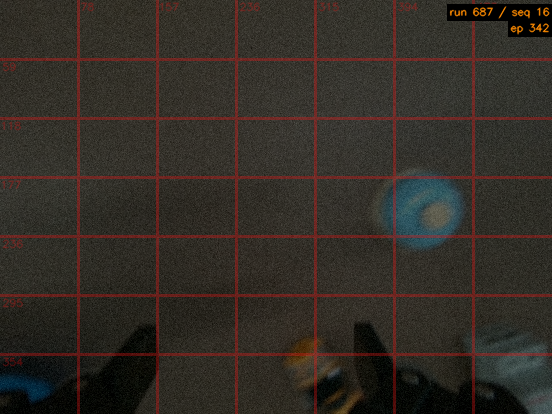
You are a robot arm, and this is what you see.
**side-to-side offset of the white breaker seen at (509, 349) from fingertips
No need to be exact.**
Right by 19 cm.

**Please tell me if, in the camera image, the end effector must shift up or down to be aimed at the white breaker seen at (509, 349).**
Down.

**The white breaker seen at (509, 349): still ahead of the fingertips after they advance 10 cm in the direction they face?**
No.

